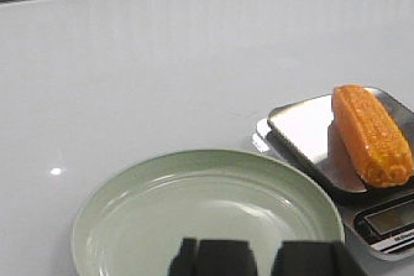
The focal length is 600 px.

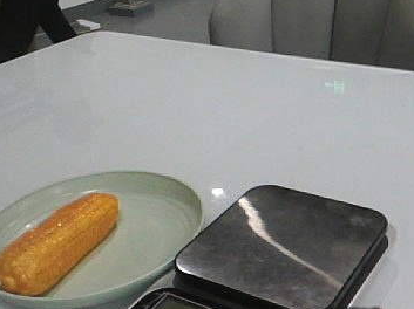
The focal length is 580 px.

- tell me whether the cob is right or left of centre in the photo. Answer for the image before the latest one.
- right
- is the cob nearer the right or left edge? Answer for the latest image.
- left
